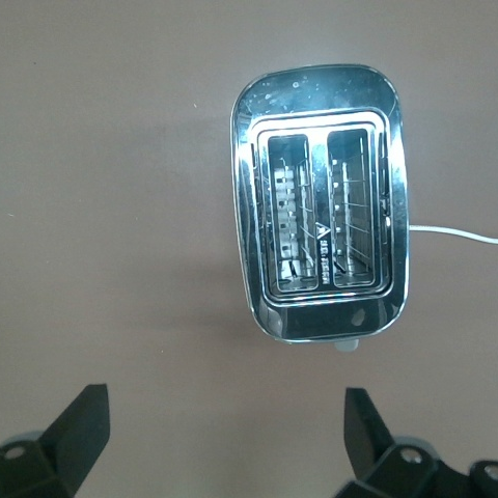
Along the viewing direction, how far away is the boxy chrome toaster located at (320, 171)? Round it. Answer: Around 36 centimetres.
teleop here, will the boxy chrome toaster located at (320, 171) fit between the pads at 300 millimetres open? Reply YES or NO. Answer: YES.
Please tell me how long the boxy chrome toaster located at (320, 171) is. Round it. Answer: Around 25 centimetres.
